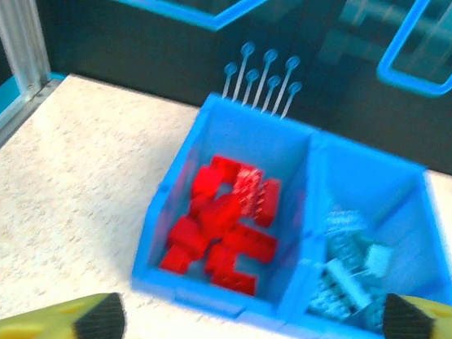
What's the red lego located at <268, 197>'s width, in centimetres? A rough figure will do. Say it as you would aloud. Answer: three centimetres
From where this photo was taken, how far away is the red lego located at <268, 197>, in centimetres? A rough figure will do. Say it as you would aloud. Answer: forty-two centimetres
